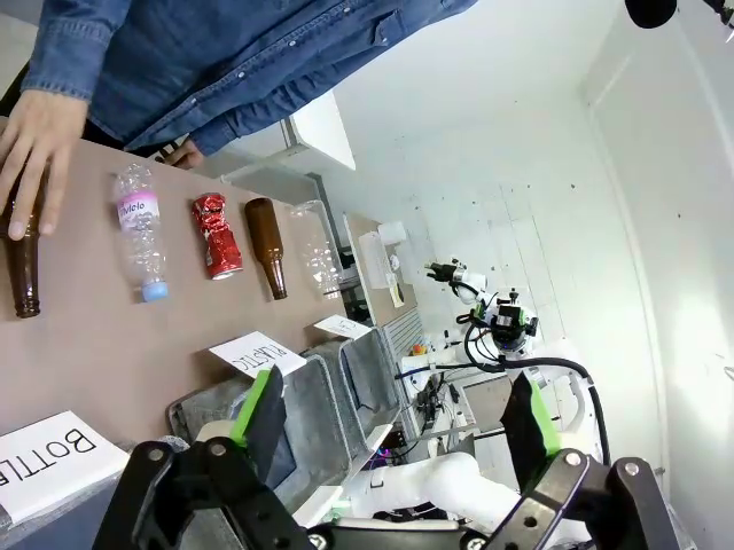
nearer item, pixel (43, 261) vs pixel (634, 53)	Pixel (43, 261)
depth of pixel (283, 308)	3 ft
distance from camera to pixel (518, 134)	11 ft
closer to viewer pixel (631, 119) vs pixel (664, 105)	Pixel (664, 105)
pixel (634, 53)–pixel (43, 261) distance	11 ft
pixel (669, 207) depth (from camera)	8 ft
